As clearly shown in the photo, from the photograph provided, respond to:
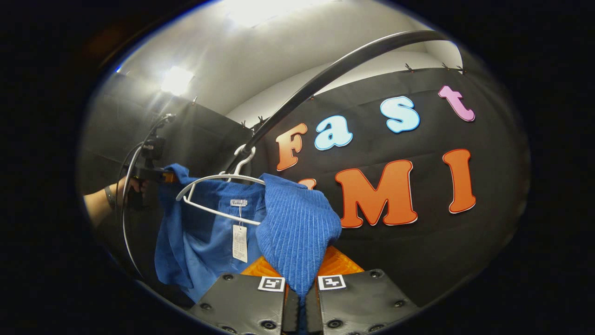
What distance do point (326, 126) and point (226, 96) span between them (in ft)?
8.150

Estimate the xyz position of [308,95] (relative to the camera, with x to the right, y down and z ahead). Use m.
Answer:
(0.013, -0.116, 0.176)

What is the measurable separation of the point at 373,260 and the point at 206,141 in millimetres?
1468

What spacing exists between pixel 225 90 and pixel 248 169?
210.8 cm

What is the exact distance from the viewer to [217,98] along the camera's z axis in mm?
2279

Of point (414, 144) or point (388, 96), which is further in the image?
point (388, 96)

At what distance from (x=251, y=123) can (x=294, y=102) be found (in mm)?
1658

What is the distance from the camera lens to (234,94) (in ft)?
7.491

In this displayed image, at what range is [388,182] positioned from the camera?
1.870 ft

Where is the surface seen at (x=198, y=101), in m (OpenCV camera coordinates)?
(-2.041, -1.613, 2.192)

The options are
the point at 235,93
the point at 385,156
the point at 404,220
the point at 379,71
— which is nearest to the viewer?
the point at 404,220

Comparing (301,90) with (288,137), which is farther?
(288,137)

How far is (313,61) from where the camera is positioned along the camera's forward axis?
67.26 inches

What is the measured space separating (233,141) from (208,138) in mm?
248

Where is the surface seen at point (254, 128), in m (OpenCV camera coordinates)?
(-0.495, -0.531, 1.527)

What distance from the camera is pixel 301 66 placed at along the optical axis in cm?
182.7

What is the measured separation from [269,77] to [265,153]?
1.829 m

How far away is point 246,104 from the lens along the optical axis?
95.83 inches

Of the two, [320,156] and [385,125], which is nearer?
[385,125]

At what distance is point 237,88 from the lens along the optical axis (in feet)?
7.068

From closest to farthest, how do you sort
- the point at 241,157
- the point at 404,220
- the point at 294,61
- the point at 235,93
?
1. the point at 241,157
2. the point at 404,220
3. the point at 294,61
4. the point at 235,93

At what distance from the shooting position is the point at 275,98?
6.483 ft

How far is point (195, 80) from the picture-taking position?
1.652m
